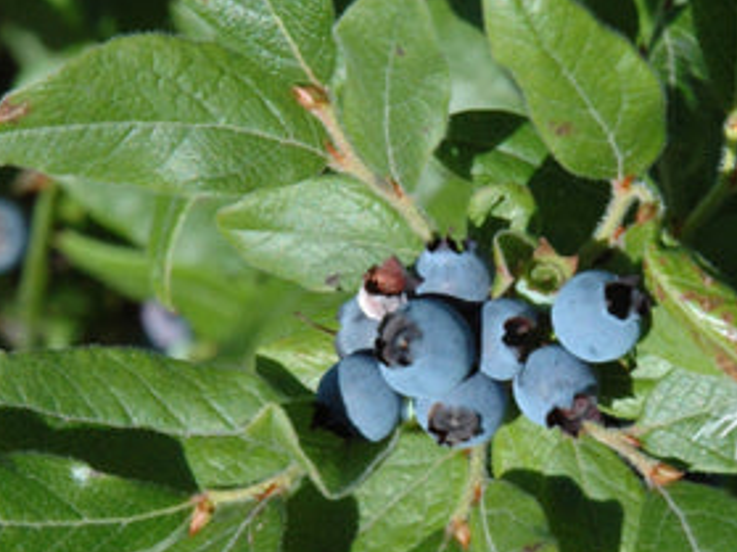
Give an estimate of the distance between the blue blueberry seen at (426, 347) and the blueberry stem seen at (355, 162). Answer: 2.8cm
What is the distance between the camera and the blue blueberry seen at (426, 347)? Answer: 18.0cm
In this picture, how far from the camera is the blueberry stem seen at (355, 162)? Answer: 20.2cm
Quick one: depth of the cluster of blueberries seen at (471, 349)? Answer: 18.4cm
Tell me if the spot at (577, 99) is farther away than the spot at (212, 294). Write 1 for yes and 0 for no. Answer: 0
i need the depth for the spot at (85, 529) Answer: 19.7cm
